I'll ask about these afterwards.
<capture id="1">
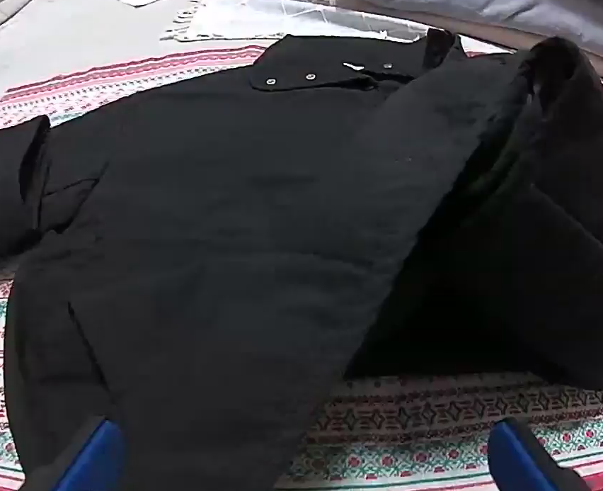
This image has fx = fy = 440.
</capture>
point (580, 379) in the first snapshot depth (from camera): 8.8 inches
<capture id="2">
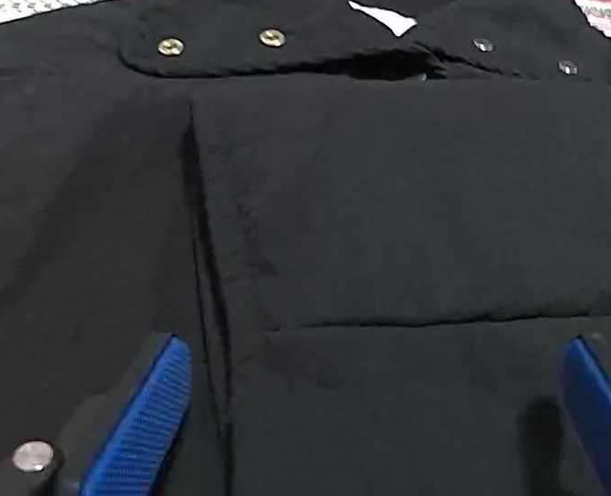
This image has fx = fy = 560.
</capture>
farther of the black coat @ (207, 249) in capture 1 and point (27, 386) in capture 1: The black coat @ (207, 249) in capture 1
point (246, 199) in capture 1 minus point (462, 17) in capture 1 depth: -10.4 inches
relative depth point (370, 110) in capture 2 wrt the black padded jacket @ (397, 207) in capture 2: 1.1 inches
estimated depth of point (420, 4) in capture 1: 24.4 inches
